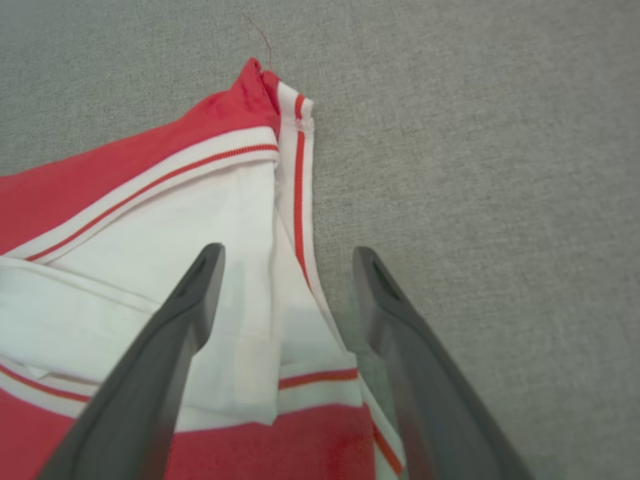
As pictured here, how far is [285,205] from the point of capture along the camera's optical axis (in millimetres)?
137

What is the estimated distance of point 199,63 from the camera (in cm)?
17.0

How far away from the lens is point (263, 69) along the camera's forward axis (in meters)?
0.164

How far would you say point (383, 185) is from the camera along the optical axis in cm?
14.1

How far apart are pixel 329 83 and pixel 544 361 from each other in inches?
5.72

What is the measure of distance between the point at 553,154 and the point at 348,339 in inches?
4.43

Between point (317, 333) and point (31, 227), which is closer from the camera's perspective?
point (317, 333)

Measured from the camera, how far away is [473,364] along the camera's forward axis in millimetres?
122

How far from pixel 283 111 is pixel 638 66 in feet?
0.526

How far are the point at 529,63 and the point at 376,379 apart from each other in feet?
0.504

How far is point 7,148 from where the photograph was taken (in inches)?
6.68

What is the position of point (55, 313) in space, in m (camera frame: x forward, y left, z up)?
(0.121, 0.107, -0.030)

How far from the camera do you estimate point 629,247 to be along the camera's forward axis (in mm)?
128

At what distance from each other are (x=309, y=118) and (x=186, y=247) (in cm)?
7.7

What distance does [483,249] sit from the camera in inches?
5.16

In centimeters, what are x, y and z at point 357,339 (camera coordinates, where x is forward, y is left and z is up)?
(12.6, -1.4, -3.8)

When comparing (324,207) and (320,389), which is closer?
(320,389)

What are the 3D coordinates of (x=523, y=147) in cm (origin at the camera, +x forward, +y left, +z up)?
(14.1, -8.4, 3.9)

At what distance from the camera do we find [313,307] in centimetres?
12.6

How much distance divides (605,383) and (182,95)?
8.61 inches

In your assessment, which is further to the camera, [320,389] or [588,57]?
[588,57]
